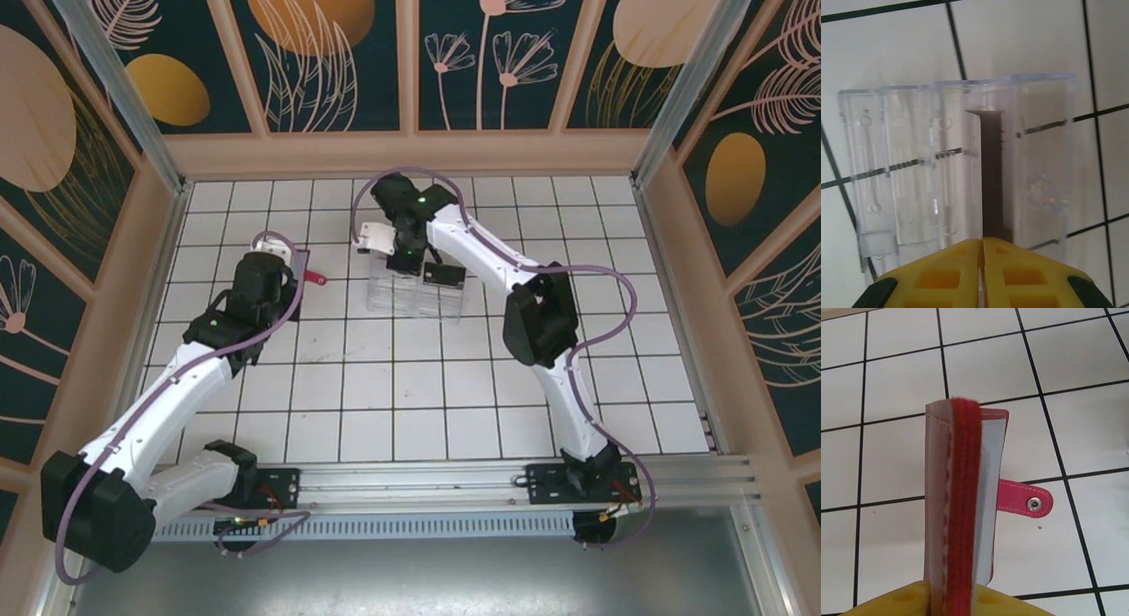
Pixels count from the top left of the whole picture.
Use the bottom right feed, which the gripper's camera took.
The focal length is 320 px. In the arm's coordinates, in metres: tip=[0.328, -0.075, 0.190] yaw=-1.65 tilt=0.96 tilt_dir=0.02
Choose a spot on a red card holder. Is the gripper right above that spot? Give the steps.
Red card holder: at (962, 489)
Where the gripper would land: (945, 599)
Gap right in the image ≈ 0.009 m
Gap up in the image ≈ 0.011 m
Image right, in the arm's axes = (cos(yaw), sin(yaw)) = (cos(-1.65), sin(-1.65)) = (-0.079, -0.997)
Image up, in the arm's axes = (-sin(yaw), cos(yaw)) = (0.997, -0.079)
Move = gap right · image right + gap up · image up = 0.009 · (-0.079, -0.997) + 0.011 · (0.997, -0.079) = (0.010, -0.010) m
Goal = tip + move = (0.328, -0.075) + (0.010, -0.010) = (0.338, -0.085) m
Distance to move = √(0.010² + (-0.010)²) = 0.014 m
Lined up (within 0.02 m)? 0.014 < 0.02, so yes
